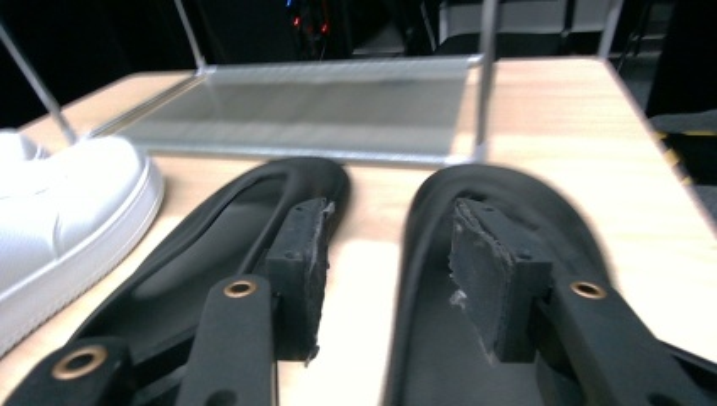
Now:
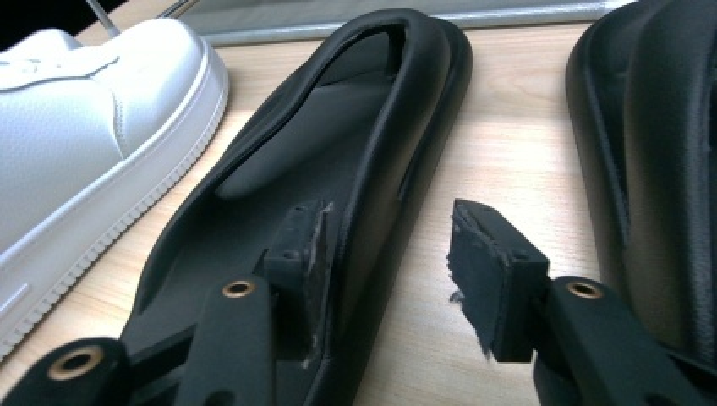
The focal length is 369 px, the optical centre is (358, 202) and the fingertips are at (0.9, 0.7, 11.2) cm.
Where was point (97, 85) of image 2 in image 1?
[44, 199]
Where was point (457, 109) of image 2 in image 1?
[333, 231]
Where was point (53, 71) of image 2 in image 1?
[8, 189]
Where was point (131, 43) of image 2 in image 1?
[81, 157]
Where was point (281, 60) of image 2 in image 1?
[212, 174]
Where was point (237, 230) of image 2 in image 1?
[145, 326]
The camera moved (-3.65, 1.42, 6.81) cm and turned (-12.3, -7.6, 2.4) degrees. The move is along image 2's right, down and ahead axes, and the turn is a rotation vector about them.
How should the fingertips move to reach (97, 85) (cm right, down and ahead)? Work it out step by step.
Same point in image 1: (44, 199)
Lens distortion: small
With the camera's turn undone = (44, 199) rotated by (12.3, 7.6, -2.4) degrees = (114, 134)
Shift in y = 134 - 85 = 49 px
Pixels from centre = 134 - 202 = -68 px
Depth = (focal length × move down - pixels from centre × move ahead) / shift = (369 × 1.42 - (-68) × 6.81) / 49 = (523.98 - (-463.08)) / 49 = 987.06 / 49 = 20.1 cm
Right of the camera ≈ -14.4 cm
Down from the camera ≈ -6.5 cm
From the fingertips = (right, down, depth) - fingertips = (-14.4, -6.5, 20.1) - (0.9, 0.7, 11.2) = (-15.3, -7.2, 8.9) cm
Between the fingers? no
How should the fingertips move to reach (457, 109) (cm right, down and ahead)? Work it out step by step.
Same point in image 1: (333, 231)
Lens distortion: small
With the camera's turn undone = (333, 231) rotated by (12.3, 7.6, -2.4) degrees = (382, 151)
Shift in x = 382 - 457 = -75 px
Pixels from centre = 382 - 358 = 24 px
Depth = (focal length × move right - pixels from centre × move ahead) / shift = (369 × (-3.65) - 24 × 6.81) / (-75) = (-1346.85 - 163.44) / (-75) = -1510.29 / (-75) = 20.1 cm
Right of the camera = (x - centre x) × depth / focal length = (457 - 358) × 20.1 / 369 = 5.4 cm
Down from the camera = (y - centre y) × depth / focal length = (109 - 202) × 20.1 / 369 = -5.1 cm
From the fingertips = (right, down, depth) - fingertips = (5.4, -5.1, 20.1) - (0.9, 0.7, 11.2) = (4.5, -5.8, 8.9) cm
Between the fingers? no
